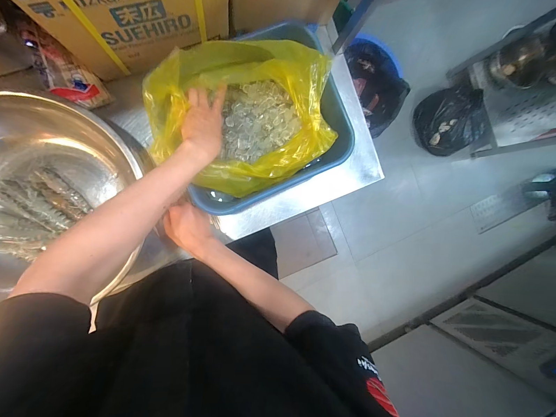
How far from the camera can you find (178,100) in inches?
17.47

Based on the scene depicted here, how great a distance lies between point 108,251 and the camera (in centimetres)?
30.0

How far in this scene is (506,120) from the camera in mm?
1586

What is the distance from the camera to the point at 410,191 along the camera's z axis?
64.10 inches

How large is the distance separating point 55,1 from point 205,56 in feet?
0.688

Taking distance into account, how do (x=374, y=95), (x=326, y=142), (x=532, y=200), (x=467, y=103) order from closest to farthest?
(x=326, y=142), (x=374, y=95), (x=467, y=103), (x=532, y=200)

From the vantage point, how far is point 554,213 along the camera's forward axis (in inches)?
76.46

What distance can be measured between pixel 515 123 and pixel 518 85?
23.3 cm

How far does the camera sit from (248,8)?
0.534 meters

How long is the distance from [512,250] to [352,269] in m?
1.155

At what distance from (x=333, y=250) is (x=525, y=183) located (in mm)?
1619

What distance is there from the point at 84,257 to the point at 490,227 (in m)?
2.271

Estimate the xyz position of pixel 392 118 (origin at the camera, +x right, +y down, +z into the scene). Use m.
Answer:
(0.511, -0.402, 1.101)

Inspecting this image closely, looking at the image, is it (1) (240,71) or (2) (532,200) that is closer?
(1) (240,71)

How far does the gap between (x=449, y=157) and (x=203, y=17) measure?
5.812 ft

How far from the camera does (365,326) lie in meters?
1.547

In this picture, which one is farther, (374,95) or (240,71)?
(374,95)

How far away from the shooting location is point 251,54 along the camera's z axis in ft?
1.534

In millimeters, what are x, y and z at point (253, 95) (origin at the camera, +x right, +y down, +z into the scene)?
(-57, -264, 576)

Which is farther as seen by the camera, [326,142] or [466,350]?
[466,350]

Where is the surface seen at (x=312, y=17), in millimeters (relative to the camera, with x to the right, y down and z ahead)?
(85, -467, 604)

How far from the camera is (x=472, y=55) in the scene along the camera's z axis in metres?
1.632

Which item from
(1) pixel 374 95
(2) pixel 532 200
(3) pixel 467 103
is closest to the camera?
(1) pixel 374 95
